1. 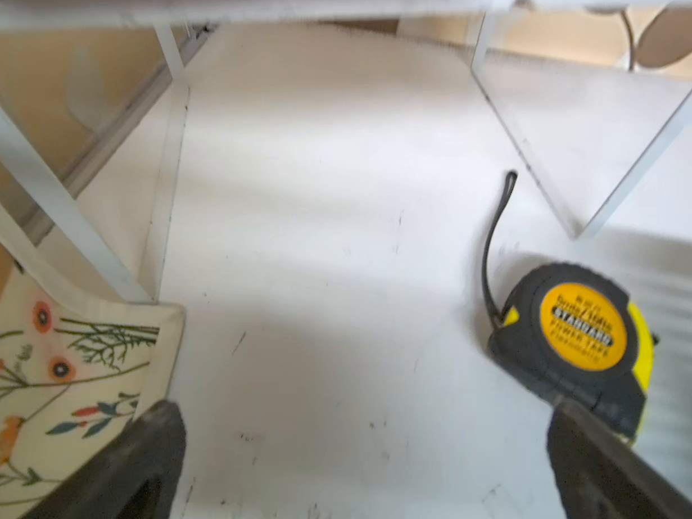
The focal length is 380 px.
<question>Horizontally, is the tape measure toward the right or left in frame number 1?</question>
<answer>Right</answer>
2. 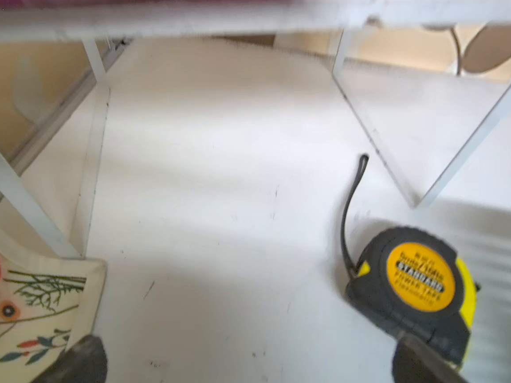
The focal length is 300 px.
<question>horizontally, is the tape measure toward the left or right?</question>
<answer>Right</answer>
